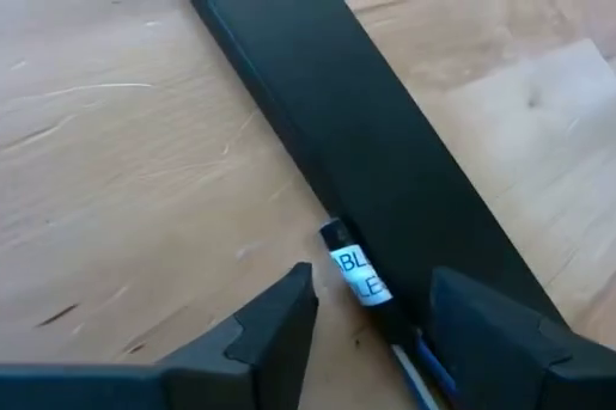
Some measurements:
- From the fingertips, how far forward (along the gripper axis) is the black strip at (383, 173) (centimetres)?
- 1.3 cm
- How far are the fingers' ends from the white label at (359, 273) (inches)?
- 0.5 in
